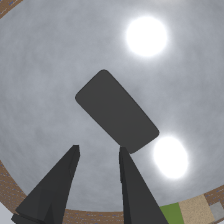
Q: the phone @ (117, 112) further than 40 cm from cam
Answer yes or no.
A: No.
Q: Depth of the spot at pixel (174, 156) from the viewer? Round it.
A: About 25 cm.
Q: Estimate the distance between the camera and the spot at pixel (183, 64). Round it.
A: About 19 cm.
Q: Estimate the camera's range to the spot at pixel (118, 222). Round it.
A: About 148 cm.
Q: closer one? the spot at pixel (9, 115) / the spot at pixel (207, 213)
A: The spot at pixel (9, 115).
Q: Give the depth of the spot at pixel (110, 128) relative to the camera. Round it.
A: About 23 cm.
